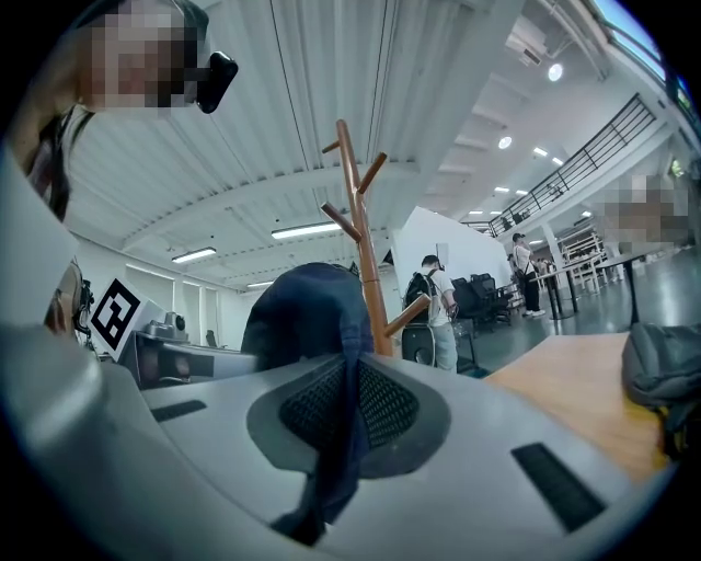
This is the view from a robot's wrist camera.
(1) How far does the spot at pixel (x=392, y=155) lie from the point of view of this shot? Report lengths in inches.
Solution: Estimated at 69.7 in.
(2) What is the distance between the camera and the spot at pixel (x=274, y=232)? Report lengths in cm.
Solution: The camera is 259.3 cm from the spot at pixel (x=274, y=232).
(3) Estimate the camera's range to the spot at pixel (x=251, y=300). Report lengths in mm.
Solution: 5521 mm, roughly.
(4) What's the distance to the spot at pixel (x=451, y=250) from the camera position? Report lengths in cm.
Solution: It's 358.3 cm away.
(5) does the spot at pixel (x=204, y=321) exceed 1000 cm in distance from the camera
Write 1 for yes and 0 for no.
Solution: 0
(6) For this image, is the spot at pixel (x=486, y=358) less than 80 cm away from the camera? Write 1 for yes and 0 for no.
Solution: 0
